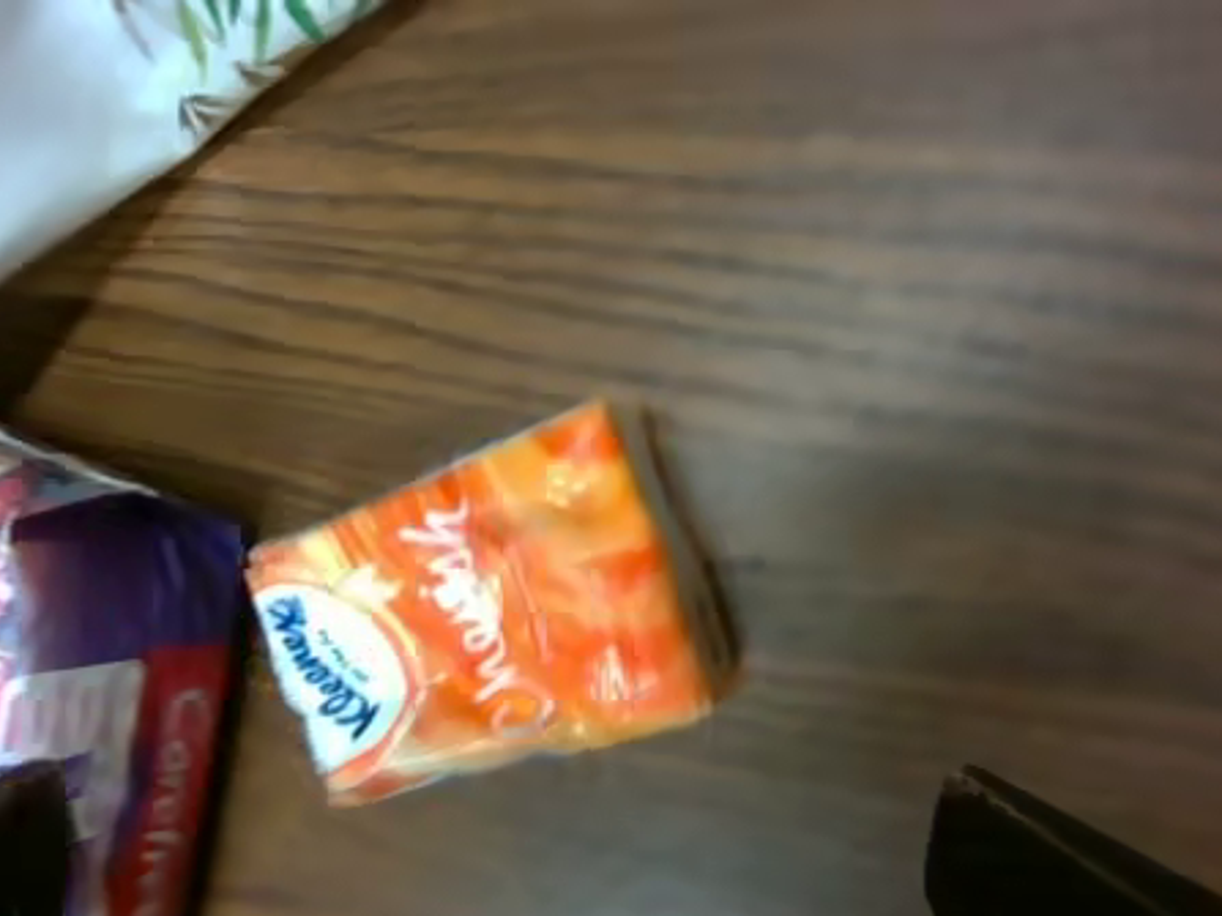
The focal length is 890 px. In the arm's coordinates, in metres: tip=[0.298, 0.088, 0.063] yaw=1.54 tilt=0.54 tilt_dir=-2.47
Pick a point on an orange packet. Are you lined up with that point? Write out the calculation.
Orange packet: pixel (490, 635)
Spot straight below the gripper: (604, 703)
Gap right in the image ≈ -0.018 m
Gap up in the image ≈ 0.009 m
Image right, in the arm's axes = (cos(yaw), sin(yaw)) = (cos(1.54), sin(1.54)) = (0.031, 1.000)
Image up, in the arm's axes = (-sin(yaw), cos(yaw)) = (-1.000, 0.031)
Move = gap right * image right + gap up * image up = -0.018 * (0.031, 1.000) + 0.009 * (-1.000, 0.031) = (-0.010, -0.018) m
Goal = tip + move = (0.298, 0.088) + (-0.010, -0.018) = (0.288, 0.070) m
Distance to move = sqrt((-0.010)^2 + (-0.018)^2) = 0.021 m
Lined up (within 0.02 m)? 0.021 >= 0.02, so no
